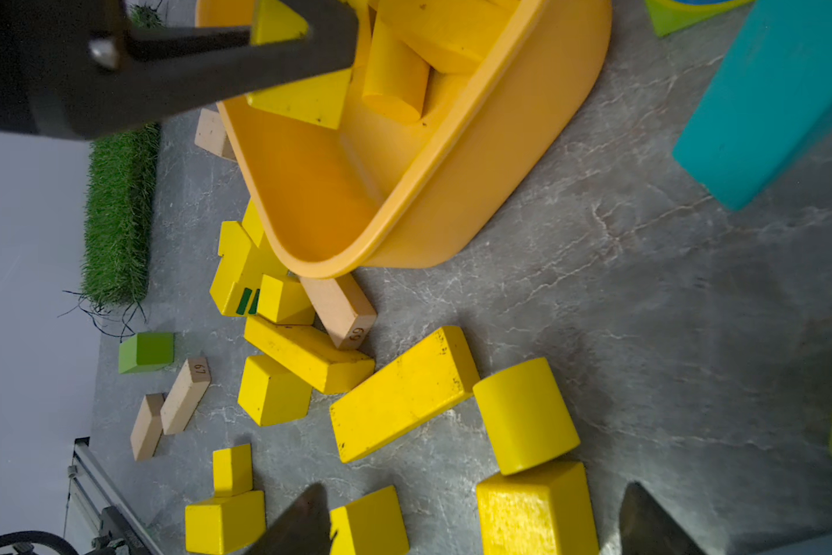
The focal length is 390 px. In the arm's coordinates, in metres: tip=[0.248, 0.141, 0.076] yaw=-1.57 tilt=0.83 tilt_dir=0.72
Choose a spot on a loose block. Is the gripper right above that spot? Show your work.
Loose block: at (537, 527)
Spot straight below the gripper: (543, 467)
Error right in the picture ≈ -0.001 m
Error up in the picture ≈ -0.016 m
Picture right, in the arm's axes = (cos(yaw), sin(yaw)) = (cos(-1.57), sin(-1.57)) = (0.001, -1.000)
Picture up, in the arm's axes = (-sin(yaw), cos(yaw)) = (1.000, 0.001)
Move = error right × picture right + error up × picture up = -0.001 × (0.001, -1.000) + (-0.016) × (1.000, 0.001) = (-0.016, 0.001) m
Goal = tip + move = (0.248, 0.141) + (-0.016, 0.001) = (0.232, 0.142) m
Distance to move = √((-0.016)² + 0.001²) = 0.016 m
Lined up (within 0.02 m)? 0.016 < 0.02, so yes
